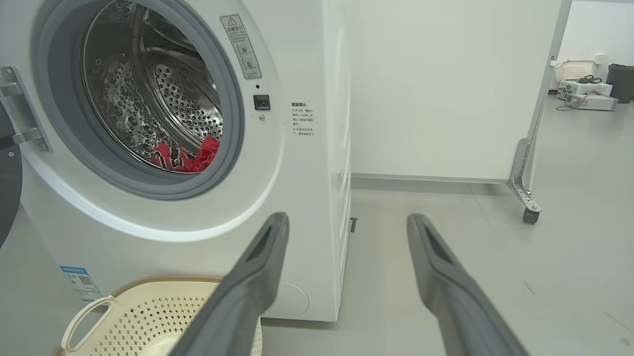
Operator: Ranking the spot at x=388, y=37 and the spot at x=184, y=241 by distance from the camera, which comes out farther?
A: the spot at x=388, y=37
B: the spot at x=184, y=241
Robot: A
Operator: Ranking the spot at x=609, y=41 and the spot at x=456, y=222 by distance from the camera, which comes out farther?
A: the spot at x=456, y=222
B: the spot at x=609, y=41
Robot: B
Operator: Ranking the spot at x=13, y=338 and the spot at x=71, y=79 by distance from the camera, which comes out farther?
A: the spot at x=71, y=79
B: the spot at x=13, y=338
Robot: B
Operator: how far away is the spot at x=439, y=34 from the camera in this shot
A: 149.1 cm
B: 92.6 cm
Robot: B
Operator: Tell me how far it is between the spot at x=184, y=241 and the spot at x=388, y=37.
A: 177.8 cm
B: 80.8 cm
Robot: B
Operator: I want to know how far the spot at x=609, y=41 is from the spot at x=71, y=79.
A: 186.5 cm
B: 395.9 cm
Robot: B
